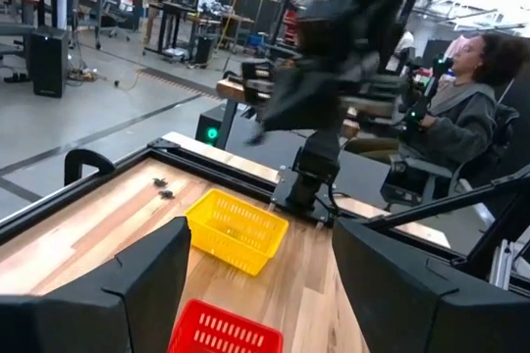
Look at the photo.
* **in-plane offset from the gripper's centerline to the yellow basket at <241, 248> (inches):** 0.1 left; 8.0 down
* **the yellow basket at <241, 248> distance to camera (inches):** 18.7
